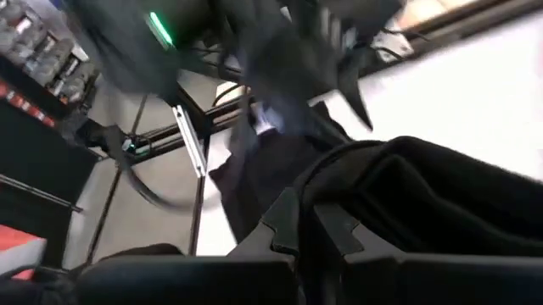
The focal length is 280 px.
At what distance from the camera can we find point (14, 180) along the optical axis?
5.977 feet

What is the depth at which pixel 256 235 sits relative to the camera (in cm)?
6.7

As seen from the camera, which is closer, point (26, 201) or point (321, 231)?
point (321, 231)

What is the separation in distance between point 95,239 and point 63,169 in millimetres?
689

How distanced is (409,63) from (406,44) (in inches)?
1.43

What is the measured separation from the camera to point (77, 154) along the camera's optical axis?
89.99 inches

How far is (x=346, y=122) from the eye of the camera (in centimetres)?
51.5

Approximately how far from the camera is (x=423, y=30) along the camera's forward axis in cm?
52.0

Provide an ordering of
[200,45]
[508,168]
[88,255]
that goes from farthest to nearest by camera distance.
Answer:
[88,255]
[508,168]
[200,45]

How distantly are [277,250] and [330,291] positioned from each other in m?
0.02

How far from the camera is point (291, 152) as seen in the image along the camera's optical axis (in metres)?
0.28

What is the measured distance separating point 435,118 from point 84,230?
2.33m

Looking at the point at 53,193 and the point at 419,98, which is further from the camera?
the point at 53,193

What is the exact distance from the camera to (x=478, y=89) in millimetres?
442

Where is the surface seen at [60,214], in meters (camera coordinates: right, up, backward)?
(-1.570, -0.453, -2.011)

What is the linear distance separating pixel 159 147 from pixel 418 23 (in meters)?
0.62

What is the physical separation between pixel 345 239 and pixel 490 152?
1.388 ft

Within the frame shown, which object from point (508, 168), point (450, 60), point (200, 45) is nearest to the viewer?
point (200, 45)

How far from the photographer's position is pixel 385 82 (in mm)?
531

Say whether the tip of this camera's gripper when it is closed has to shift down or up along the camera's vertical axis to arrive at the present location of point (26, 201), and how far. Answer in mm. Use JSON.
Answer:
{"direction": "down", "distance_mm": 305}

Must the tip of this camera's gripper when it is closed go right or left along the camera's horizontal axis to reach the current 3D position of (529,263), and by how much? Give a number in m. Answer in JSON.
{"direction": "right", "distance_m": 0.022}

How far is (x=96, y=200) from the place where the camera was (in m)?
2.15

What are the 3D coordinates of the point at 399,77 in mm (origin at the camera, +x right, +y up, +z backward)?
(242, 146, -524)

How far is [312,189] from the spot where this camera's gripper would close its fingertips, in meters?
0.01

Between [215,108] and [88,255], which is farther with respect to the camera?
[88,255]

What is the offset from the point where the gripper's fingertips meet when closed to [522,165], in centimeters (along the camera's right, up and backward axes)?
(31.1, 0.3, -24.2)

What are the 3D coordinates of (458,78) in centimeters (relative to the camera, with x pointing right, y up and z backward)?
(32.1, 13.0, -47.0)
